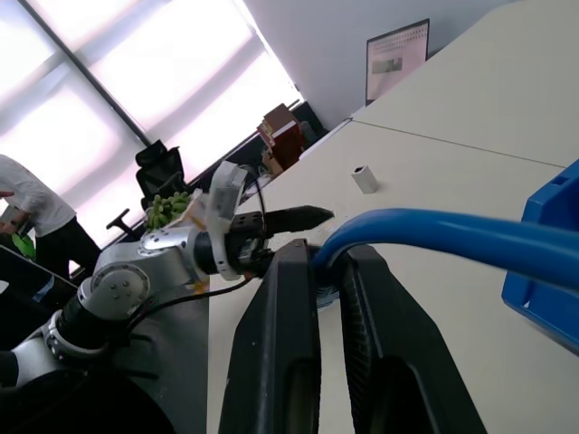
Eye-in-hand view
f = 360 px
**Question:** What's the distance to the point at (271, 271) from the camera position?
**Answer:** 0.076 metres.

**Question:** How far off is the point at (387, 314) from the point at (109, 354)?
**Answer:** 0.387 metres.

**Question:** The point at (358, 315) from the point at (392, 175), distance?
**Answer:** 0.459 metres.

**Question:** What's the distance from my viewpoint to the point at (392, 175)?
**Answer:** 0.498 metres.

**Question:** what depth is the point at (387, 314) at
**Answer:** 0.066 metres.

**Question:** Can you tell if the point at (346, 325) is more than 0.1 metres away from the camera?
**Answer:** No.

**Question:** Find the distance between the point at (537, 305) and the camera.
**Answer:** 0.180 metres.

